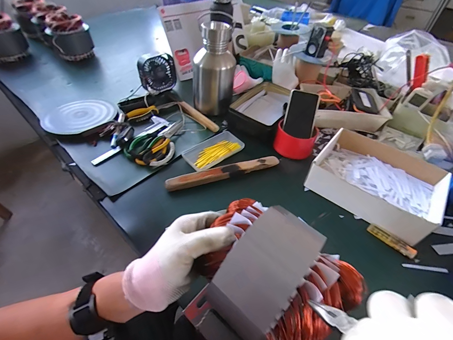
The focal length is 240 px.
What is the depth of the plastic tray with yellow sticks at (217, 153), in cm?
62.3
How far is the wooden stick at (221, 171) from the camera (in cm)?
56.2
